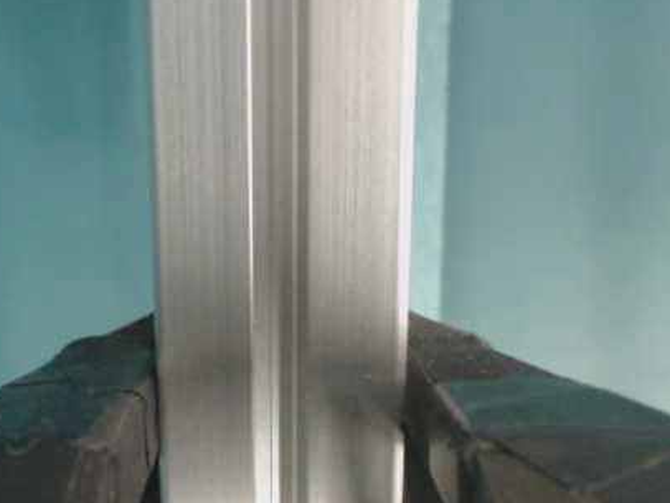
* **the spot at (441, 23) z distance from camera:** 32.0 cm
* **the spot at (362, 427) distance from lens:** 12.4 cm
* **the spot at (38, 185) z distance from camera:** 33.1 cm
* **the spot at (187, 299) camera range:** 11.9 cm
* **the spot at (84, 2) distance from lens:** 32.2 cm
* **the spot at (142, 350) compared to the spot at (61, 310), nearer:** the spot at (142, 350)
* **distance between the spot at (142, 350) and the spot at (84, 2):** 22.2 cm
